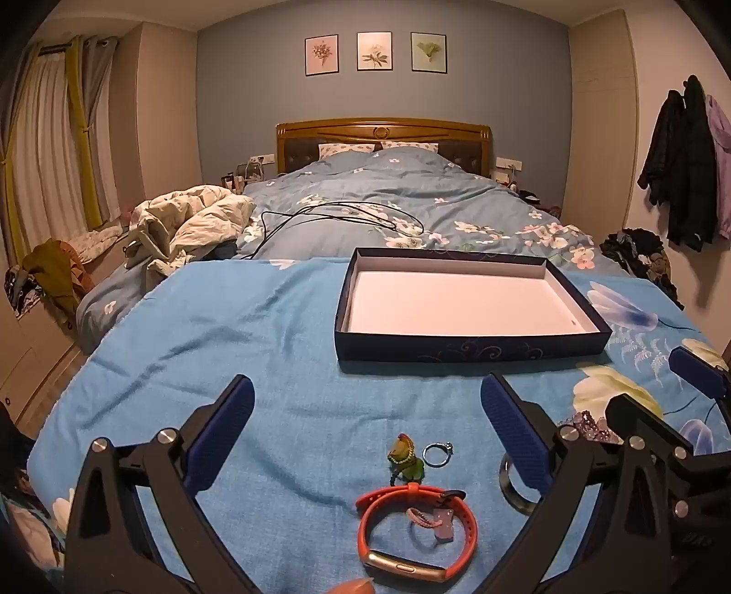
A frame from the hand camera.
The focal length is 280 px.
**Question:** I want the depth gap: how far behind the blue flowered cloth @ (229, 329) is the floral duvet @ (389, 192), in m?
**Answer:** 0.845

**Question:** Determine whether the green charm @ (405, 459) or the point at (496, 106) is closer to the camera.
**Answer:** green charm @ (405, 459)

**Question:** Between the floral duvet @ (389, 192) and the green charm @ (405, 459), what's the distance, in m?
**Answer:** 1.105

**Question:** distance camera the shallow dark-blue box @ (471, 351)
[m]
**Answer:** 0.234

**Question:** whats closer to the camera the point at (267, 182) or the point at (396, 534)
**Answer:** point at (396, 534)

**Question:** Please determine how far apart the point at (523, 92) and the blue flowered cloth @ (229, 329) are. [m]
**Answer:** 2.726

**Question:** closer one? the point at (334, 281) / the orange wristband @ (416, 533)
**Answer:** orange wristband @ (416, 533)

